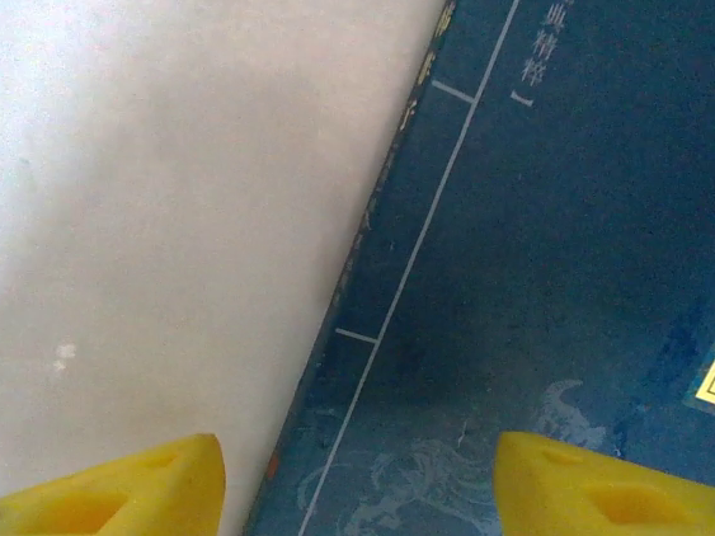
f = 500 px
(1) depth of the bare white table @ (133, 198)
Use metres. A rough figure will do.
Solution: It's about 0.09 m away.
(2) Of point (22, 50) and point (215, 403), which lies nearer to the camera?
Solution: Point (22, 50) is closer.
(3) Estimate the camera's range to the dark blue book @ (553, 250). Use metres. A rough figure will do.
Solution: It's roughly 0.10 m from the lens.
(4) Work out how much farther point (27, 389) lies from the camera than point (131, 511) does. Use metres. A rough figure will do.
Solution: 0.03 m, approximately.
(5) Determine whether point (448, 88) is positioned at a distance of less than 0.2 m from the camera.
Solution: Yes
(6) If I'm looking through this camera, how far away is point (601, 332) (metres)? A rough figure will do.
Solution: Close to 0.10 m.
